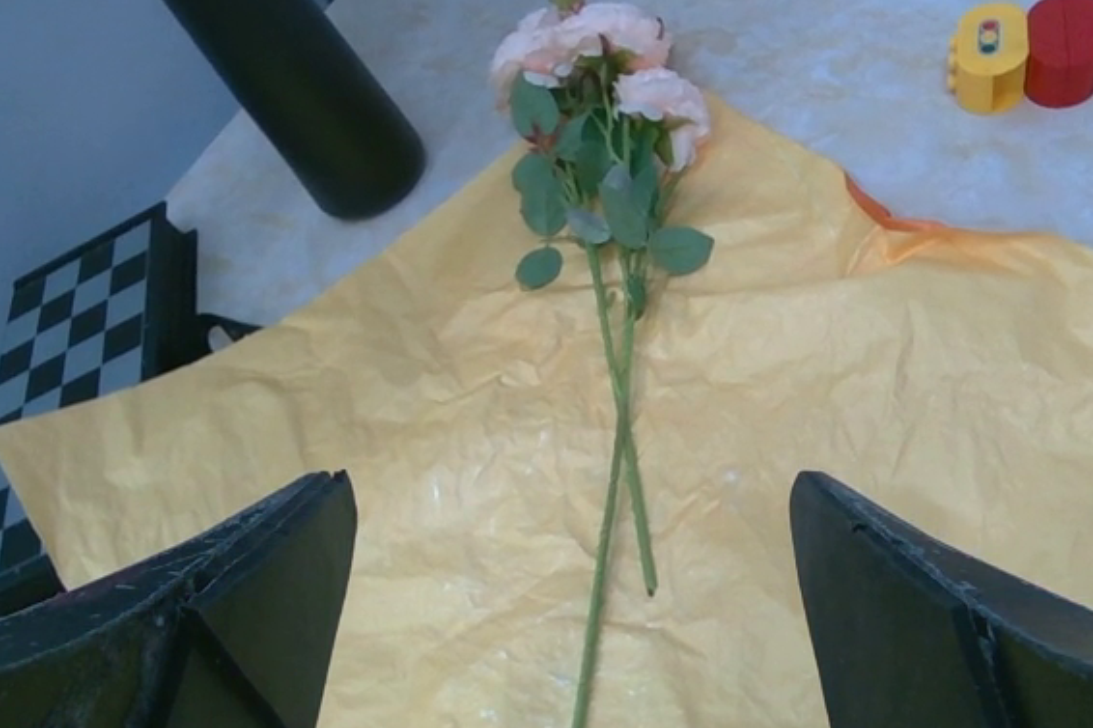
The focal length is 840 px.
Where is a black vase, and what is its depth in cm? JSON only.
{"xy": [306, 87], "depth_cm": 56.3}
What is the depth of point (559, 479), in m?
0.465
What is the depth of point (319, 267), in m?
0.641
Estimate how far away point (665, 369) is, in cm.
47.8
